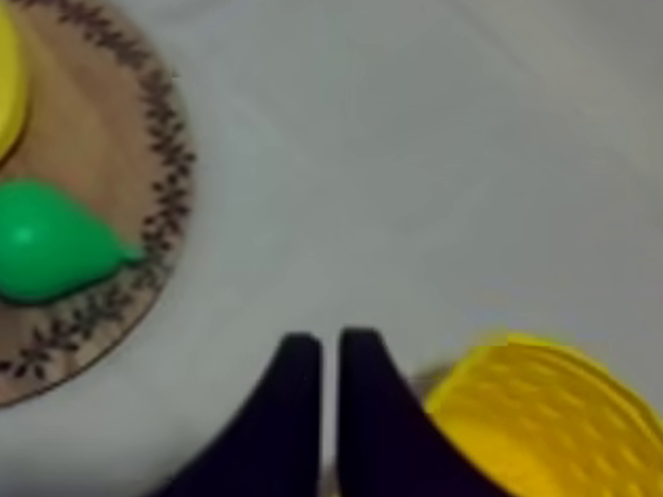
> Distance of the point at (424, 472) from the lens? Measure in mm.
About 86 mm.
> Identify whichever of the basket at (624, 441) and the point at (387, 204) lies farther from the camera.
The point at (387, 204).
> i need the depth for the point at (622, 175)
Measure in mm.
About 582 mm.
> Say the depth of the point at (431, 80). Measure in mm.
About 567 mm.
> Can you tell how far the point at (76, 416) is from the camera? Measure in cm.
About 40.7 cm.
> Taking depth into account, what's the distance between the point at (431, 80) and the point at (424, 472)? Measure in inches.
About 19.9 in.
